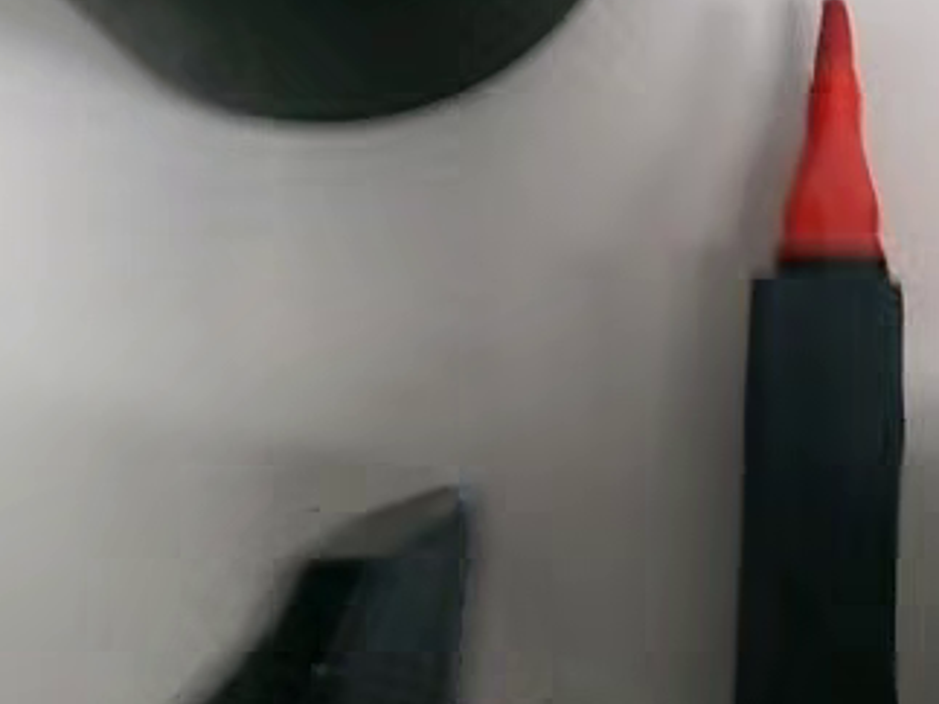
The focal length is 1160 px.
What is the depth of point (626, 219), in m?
0.111
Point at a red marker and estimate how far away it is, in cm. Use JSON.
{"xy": [824, 504], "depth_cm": 9.5}
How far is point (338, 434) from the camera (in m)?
0.107
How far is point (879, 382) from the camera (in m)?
0.097
